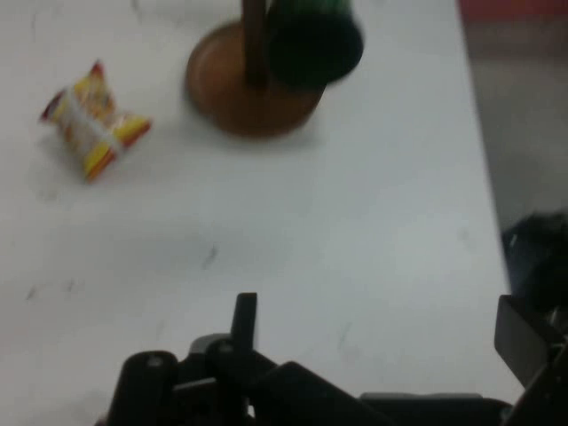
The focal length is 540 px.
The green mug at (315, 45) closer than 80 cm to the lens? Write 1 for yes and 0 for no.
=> 1
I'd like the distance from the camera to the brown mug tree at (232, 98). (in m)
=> 0.574 m or so.
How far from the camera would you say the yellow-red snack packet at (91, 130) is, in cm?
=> 50.9 cm.
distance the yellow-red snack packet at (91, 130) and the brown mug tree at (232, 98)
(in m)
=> It's about 0.148 m.
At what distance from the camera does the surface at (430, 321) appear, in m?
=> Around 0.480 m.
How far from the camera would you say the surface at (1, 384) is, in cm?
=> The depth is 44.5 cm.
